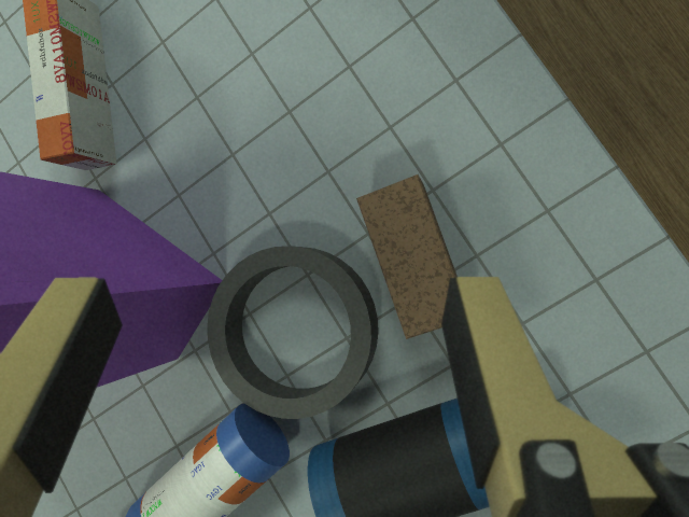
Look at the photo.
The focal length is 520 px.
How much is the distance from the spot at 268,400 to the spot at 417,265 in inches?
5
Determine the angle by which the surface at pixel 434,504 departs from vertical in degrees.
67
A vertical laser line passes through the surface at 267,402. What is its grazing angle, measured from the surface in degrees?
89
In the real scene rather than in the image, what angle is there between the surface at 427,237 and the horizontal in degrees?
0
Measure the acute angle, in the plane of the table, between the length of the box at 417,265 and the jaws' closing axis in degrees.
70
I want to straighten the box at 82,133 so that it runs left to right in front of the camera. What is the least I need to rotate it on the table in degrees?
83
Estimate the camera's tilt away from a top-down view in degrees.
13
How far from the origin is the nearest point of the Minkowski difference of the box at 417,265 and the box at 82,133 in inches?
7
